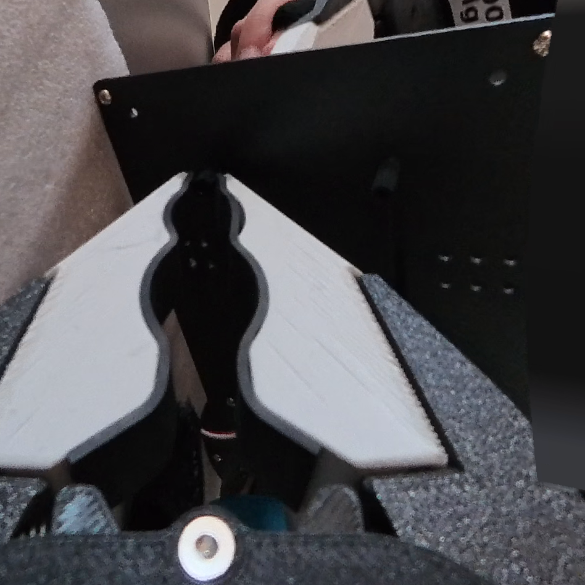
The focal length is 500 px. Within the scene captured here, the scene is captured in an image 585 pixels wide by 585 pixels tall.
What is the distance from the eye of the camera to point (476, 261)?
14.5 centimetres

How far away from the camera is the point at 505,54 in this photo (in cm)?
10.9

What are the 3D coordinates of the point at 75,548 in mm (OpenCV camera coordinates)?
(-23, 26, 52)

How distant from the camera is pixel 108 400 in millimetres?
70

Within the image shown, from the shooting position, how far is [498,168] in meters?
0.13

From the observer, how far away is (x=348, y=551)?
0.186 feet

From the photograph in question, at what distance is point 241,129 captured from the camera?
0.453ft

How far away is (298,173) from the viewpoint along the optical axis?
0.14 meters

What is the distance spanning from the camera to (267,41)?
0.21 meters

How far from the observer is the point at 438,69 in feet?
0.38
